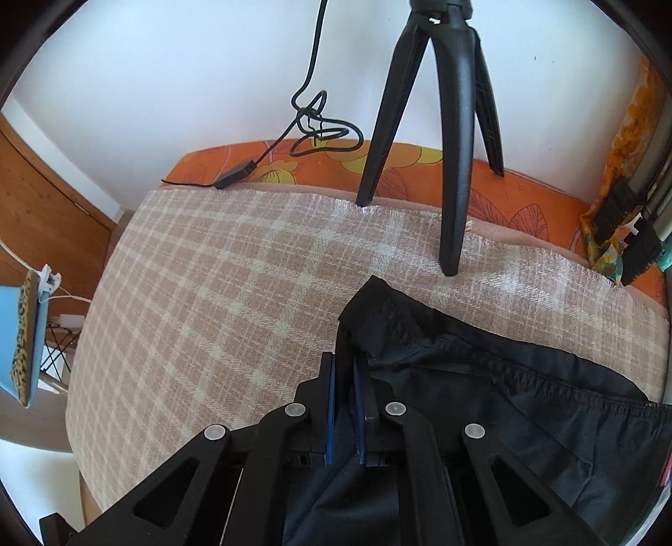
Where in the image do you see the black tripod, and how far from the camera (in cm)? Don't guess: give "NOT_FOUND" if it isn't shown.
(454,147), 11.0 centimetres

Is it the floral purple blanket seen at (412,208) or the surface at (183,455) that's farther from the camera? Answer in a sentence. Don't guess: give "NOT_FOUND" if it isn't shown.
NOT_FOUND

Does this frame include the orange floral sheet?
Yes

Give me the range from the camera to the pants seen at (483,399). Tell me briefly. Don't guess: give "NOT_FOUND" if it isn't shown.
Looks like 12.8 centimetres.

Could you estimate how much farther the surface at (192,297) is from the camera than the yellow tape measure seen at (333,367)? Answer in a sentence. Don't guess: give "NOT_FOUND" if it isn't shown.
NOT_FOUND

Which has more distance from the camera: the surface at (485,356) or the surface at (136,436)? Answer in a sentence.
The farther one is the surface at (136,436).

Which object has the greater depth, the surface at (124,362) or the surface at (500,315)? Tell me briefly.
The surface at (124,362).

